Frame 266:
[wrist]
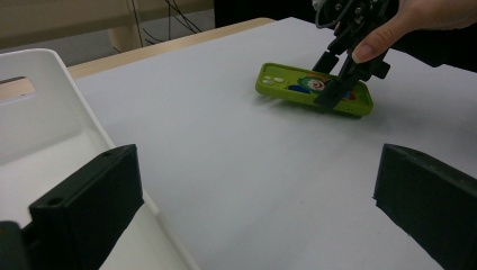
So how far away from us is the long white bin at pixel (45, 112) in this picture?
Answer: 25 cm
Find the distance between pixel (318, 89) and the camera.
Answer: 32 cm
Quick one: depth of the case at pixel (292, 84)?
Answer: 33 cm
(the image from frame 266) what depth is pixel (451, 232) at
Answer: 6 cm
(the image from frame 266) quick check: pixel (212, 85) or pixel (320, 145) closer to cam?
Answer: Pixel (320, 145)
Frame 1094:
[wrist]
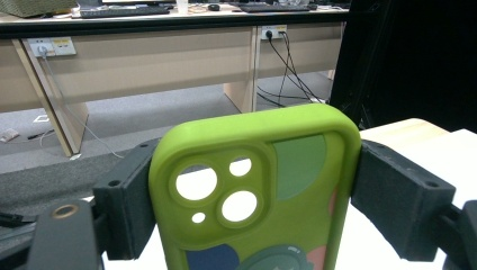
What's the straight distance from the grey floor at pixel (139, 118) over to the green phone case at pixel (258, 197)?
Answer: 197 cm
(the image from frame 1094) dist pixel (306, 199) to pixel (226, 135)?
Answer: 4 cm
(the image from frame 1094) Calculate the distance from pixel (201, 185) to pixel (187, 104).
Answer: 177 cm
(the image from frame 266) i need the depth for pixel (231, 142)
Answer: 28 cm
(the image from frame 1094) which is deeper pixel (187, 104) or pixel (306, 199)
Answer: Pixel (187, 104)
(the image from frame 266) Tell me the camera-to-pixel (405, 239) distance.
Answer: 20 cm
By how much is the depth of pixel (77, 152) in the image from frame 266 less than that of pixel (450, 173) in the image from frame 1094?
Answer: 16 cm
